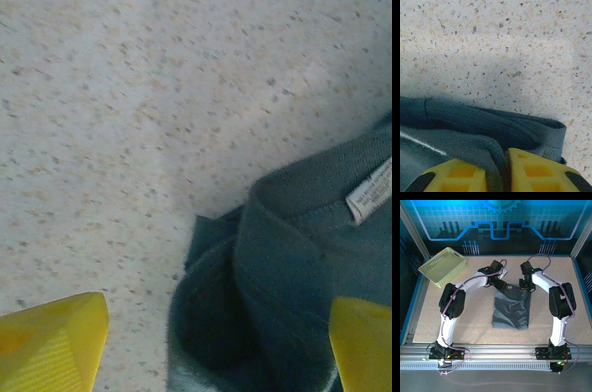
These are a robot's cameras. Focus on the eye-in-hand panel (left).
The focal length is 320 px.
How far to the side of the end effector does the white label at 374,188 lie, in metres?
0.069 m right.
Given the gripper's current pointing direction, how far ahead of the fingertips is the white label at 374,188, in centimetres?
6.1 cm.
